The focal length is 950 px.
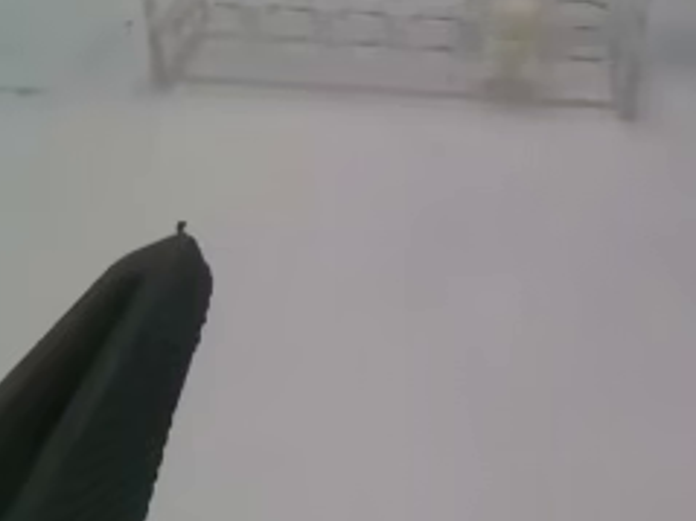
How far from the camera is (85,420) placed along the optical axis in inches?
3.56

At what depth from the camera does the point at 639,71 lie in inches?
17.95

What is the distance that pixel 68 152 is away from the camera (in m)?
0.45

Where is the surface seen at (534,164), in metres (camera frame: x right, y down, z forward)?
(0.086, -0.044, 0.427)

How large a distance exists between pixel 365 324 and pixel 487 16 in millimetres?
191

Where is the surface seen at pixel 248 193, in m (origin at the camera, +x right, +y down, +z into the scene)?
(-0.040, -0.028, 0.413)

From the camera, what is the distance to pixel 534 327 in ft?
1.11

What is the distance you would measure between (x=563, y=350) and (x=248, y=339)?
4.35 inches

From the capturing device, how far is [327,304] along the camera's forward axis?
1.160 ft

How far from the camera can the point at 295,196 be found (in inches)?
16.22

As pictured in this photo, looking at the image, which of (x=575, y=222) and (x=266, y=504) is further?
(x=575, y=222)

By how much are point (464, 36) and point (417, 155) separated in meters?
0.08

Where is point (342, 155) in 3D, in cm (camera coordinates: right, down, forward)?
(-0.1, -4.7, 43.7)

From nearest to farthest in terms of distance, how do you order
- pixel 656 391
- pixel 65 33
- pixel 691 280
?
pixel 656 391 → pixel 691 280 → pixel 65 33

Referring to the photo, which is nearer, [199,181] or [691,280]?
[691,280]

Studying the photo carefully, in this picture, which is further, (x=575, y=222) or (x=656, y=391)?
(x=575, y=222)

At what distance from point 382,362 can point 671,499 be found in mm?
108

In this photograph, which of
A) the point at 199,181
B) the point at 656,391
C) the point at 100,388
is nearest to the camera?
the point at 100,388

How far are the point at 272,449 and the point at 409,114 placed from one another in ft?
0.72

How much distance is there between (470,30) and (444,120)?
0.05 meters

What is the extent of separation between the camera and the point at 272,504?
0.28 m

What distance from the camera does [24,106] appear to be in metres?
0.48

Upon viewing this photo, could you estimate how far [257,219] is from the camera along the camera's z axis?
1.308 ft
